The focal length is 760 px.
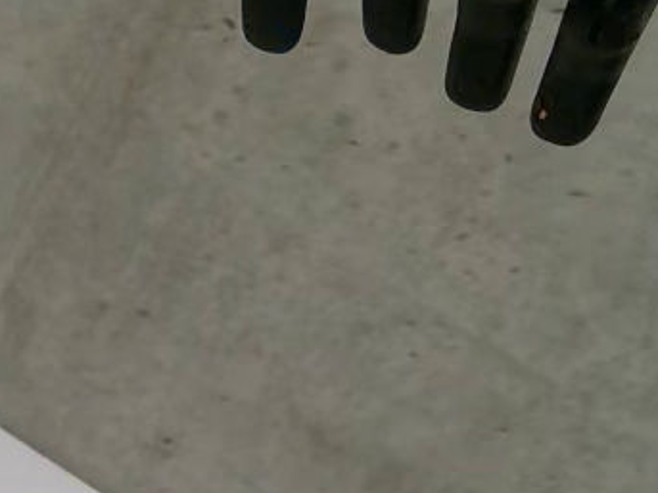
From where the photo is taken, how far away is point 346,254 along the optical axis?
65.4 cm

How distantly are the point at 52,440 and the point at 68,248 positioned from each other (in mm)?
181

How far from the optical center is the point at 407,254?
0.652 meters

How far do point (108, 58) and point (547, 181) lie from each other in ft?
1.274

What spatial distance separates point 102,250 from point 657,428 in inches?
19.55

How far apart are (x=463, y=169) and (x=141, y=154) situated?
27.7cm

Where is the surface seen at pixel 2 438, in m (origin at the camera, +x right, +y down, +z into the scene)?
(-0.299, 0.175, 0.655)

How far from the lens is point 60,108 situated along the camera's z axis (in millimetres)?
667

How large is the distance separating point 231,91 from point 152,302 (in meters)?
0.197

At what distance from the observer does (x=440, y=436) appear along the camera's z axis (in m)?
0.652

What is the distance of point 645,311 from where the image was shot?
0.641 m

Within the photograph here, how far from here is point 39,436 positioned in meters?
0.673

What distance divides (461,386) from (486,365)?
0.090 feet

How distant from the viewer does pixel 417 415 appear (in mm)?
653

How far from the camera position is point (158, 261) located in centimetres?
66.4

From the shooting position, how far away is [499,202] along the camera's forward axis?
2.121 feet

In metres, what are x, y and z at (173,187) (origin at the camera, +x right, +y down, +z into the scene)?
(-0.137, -0.052, 0.662)

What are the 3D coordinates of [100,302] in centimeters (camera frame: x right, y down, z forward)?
(-20.7, 5.0, 66.8)
